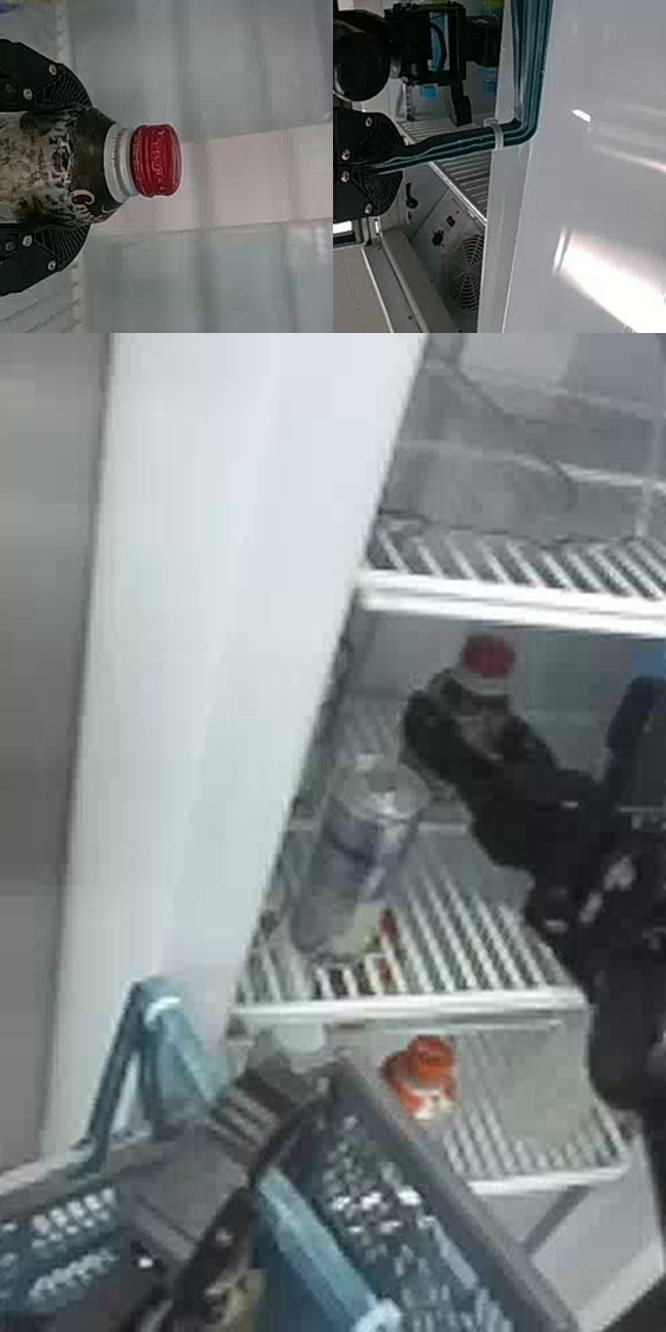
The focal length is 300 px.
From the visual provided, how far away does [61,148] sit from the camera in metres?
0.147

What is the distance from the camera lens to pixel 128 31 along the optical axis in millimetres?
330

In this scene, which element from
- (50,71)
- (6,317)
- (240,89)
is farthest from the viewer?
(240,89)

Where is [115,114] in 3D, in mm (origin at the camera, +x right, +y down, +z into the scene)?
(-53, -56, 327)

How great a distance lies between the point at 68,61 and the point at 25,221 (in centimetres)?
21.9

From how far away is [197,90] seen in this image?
306 mm

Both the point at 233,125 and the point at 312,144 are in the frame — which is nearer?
the point at 312,144

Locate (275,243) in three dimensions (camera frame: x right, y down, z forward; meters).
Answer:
(0.103, 0.073, 0.277)

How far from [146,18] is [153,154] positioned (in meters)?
0.233

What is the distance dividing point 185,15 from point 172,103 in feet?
0.307

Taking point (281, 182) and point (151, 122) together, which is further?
point (151, 122)

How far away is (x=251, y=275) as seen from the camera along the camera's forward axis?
28.2 cm

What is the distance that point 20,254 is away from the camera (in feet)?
0.416

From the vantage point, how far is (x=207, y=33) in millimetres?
307

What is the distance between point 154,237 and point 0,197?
0.566ft

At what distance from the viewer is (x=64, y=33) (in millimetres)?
325

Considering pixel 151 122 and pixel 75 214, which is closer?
pixel 75 214

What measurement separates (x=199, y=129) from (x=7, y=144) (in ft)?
0.607

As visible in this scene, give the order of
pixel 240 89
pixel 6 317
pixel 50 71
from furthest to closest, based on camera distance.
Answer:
pixel 240 89 → pixel 6 317 → pixel 50 71

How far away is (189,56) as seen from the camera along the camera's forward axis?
0.311 m

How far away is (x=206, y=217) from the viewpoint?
286mm

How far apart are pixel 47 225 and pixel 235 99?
217mm

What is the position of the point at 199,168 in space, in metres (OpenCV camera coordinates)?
(0.032, 0.002, 0.289)
